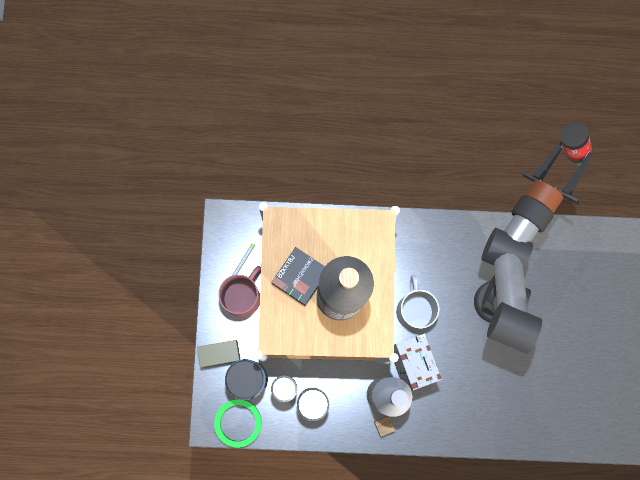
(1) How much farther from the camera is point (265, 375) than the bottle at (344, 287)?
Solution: Point (265, 375) is farther by 0.45 metres.
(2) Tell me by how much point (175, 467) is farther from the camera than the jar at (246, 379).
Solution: About 0.88 metres.
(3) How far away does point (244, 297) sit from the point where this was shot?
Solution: Roughly 1.87 metres from the viewpoint.
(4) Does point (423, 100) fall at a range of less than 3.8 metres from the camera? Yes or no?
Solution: Yes.
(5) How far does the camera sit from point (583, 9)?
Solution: I'd say 2.84 metres.
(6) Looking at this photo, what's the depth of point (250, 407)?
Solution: Roughly 1.81 metres.
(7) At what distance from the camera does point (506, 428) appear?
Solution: I'd say 1.84 metres.
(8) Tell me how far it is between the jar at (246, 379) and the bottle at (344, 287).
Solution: Close to 0.49 metres.
